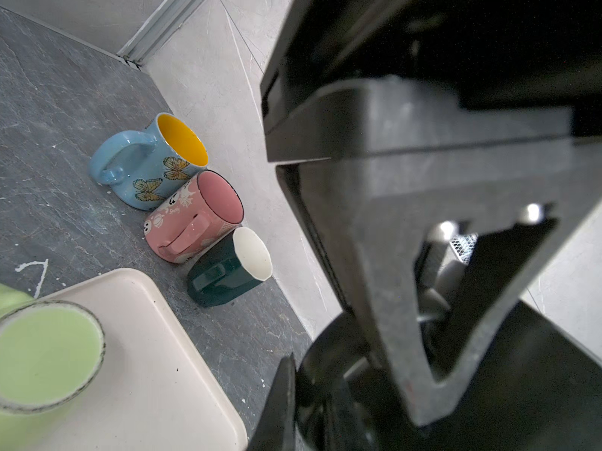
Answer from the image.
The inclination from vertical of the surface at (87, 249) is 90 degrees.
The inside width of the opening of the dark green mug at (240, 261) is 8 centimetres.
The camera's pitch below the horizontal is 17 degrees.
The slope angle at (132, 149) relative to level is 87 degrees.
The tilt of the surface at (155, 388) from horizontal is 3 degrees.
